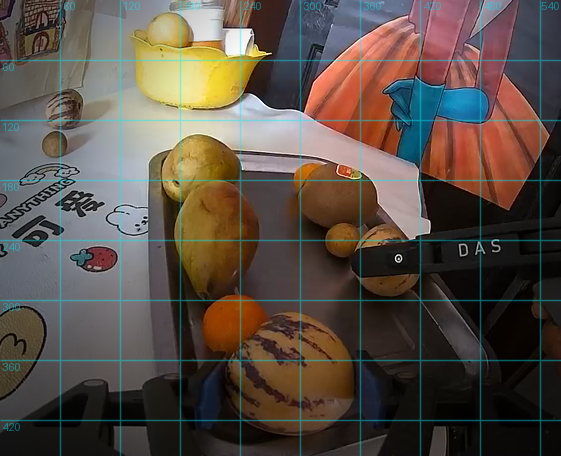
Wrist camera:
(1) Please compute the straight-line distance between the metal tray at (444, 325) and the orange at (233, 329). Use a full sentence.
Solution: The metal tray at (444, 325) and the orange at (233, 329) sit about 15.2 cm from each other.
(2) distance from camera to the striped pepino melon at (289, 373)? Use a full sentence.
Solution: Measured from the camera, the striped pepino melon at (289, 373) is 11.3 cm away.
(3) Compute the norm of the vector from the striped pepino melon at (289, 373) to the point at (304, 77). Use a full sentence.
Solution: The distance of the striped pepino melon at (289, 373) from the point at (304, 77) is about 79.0 cm.
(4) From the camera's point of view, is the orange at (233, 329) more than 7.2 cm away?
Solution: yes
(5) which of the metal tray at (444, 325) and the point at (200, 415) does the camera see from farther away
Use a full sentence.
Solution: Of the metal tray at (444, 325) and the point at (200, 415), the more distant from the viewpoint is the metal tray at (444, 325).
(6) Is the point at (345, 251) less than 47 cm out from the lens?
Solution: yes
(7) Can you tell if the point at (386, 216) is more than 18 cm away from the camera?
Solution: yes
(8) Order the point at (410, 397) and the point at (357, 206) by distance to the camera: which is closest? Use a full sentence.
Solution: Of the point at (357, 206) and the point at (410, 397), the one nearer the lens is the point at (410, 397).
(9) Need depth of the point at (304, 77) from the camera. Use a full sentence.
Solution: Measured from the camera, the point at (304, 77) is 79.6 cm away.
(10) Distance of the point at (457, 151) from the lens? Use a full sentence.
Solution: In camera coordinates, the point at (457, 151) has a depth of 80.2 cm.
